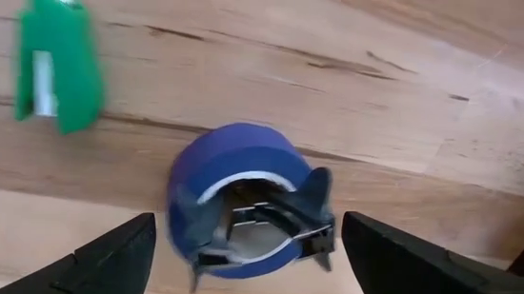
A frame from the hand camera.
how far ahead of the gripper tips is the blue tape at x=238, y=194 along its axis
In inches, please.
0.6in
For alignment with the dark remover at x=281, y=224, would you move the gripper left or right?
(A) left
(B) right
B
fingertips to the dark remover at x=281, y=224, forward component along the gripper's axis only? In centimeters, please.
0.8cm
